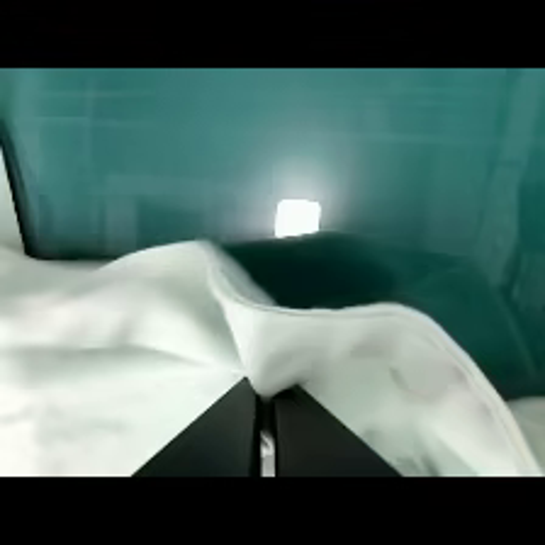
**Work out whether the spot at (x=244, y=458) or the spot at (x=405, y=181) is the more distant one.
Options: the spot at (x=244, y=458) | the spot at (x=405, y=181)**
the spot at (x=405, y=181)

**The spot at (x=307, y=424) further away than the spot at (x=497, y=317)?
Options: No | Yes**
No

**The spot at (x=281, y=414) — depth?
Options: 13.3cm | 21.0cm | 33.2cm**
13.3cm

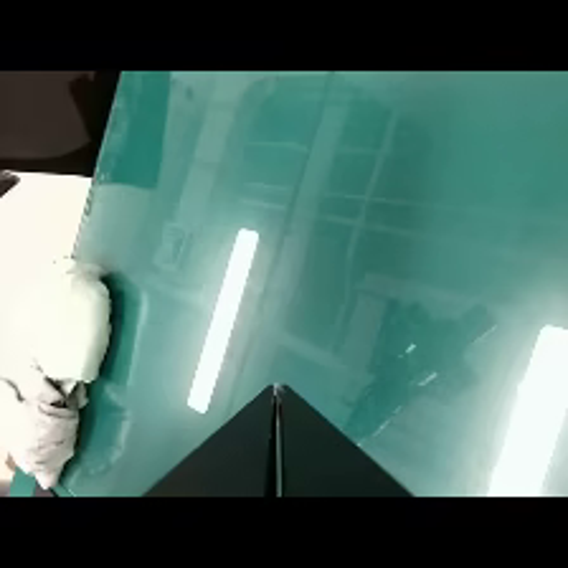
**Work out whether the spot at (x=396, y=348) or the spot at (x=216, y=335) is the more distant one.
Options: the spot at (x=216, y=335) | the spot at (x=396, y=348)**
the spot at (x=216, y=335)

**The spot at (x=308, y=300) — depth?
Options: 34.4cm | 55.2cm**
55.2cm

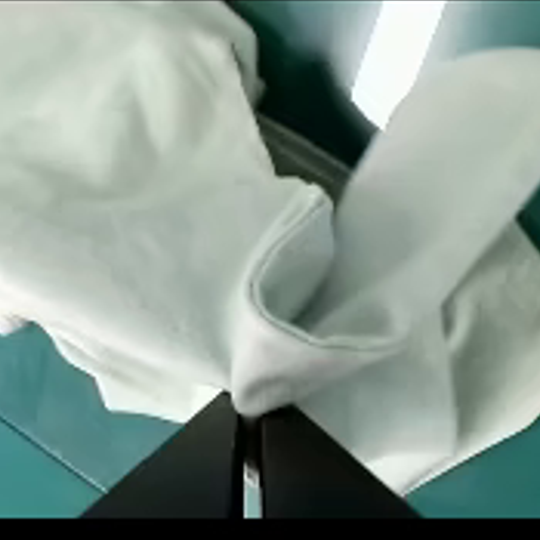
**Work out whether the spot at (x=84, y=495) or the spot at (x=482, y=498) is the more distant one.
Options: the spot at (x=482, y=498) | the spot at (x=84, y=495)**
the spot at (x=84, y=495)

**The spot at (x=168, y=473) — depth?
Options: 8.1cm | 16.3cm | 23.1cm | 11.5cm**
11.5cm

